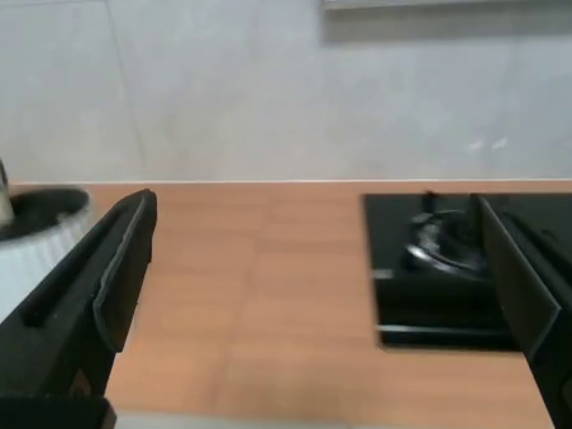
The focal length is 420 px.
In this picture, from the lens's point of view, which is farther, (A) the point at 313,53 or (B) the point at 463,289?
(A) the point at 313,53

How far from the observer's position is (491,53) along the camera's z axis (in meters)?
0.80

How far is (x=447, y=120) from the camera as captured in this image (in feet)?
2.86

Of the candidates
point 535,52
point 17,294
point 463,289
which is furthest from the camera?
point 535,52

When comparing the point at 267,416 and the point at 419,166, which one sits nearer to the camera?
the point at 267,416

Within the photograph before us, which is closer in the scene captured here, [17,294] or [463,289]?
[17,294]

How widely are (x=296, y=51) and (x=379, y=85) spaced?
181 millimetres

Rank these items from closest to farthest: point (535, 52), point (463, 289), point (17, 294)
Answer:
point (17, 294) → point (463, 289) → point (535, 52)

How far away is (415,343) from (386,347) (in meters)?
0.04

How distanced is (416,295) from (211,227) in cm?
39.6

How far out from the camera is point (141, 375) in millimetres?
499

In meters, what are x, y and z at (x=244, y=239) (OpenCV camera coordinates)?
(-0.074, 0.046, 0.749)

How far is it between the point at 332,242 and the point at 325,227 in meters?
0.06

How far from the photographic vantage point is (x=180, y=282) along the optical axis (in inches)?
25.49

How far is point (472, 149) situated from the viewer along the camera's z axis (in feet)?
2.96

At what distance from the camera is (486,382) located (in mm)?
468

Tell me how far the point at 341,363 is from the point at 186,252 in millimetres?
345

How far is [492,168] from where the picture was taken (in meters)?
0.92

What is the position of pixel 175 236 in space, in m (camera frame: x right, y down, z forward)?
(-0.206, 0.041, 0.770)

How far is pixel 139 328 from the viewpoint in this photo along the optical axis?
56.5 centimetres

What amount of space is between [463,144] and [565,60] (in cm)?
23.6

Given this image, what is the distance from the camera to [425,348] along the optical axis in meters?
0.51

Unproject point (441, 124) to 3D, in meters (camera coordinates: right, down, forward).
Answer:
(0.330, -0.191, 0.878)
